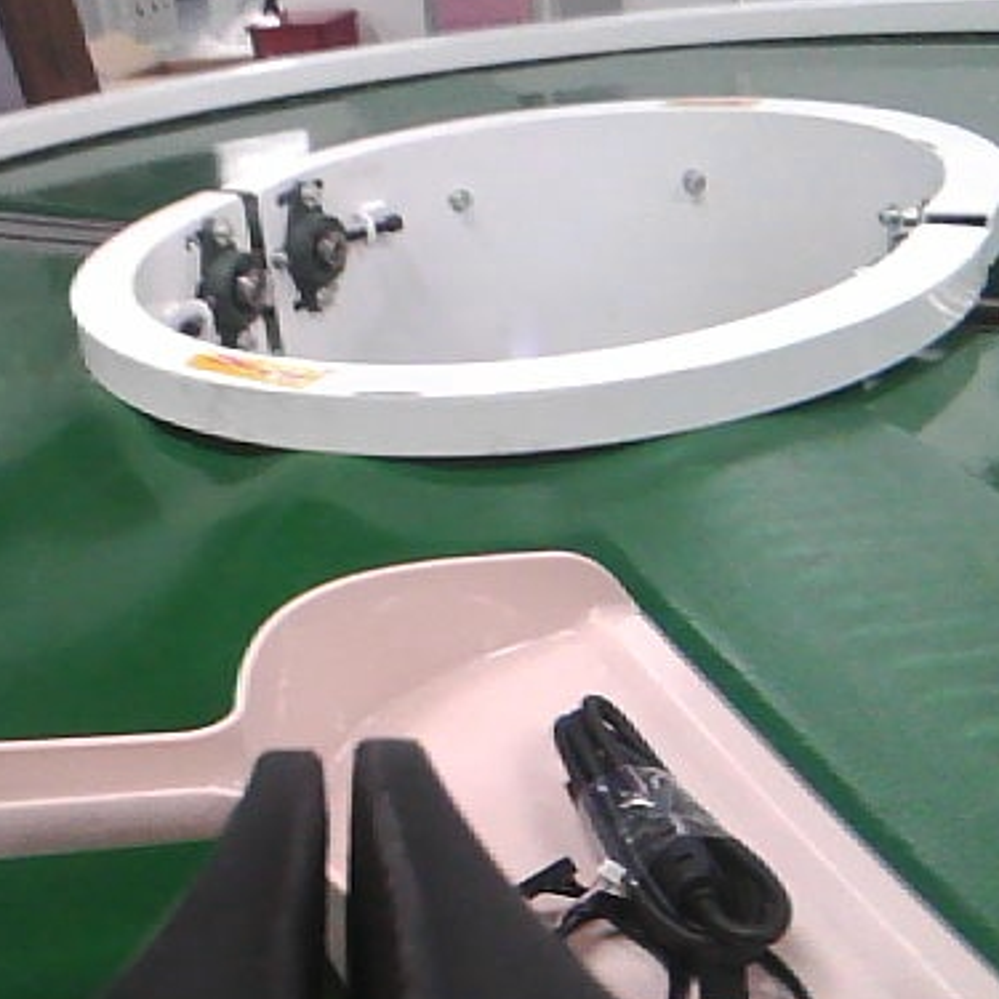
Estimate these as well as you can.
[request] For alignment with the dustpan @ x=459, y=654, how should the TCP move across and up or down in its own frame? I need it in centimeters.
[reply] Shift 5.0 cm right and 14.9 cm down.
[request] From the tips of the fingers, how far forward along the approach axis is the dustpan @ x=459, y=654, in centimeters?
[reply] It's 31.2 cm.
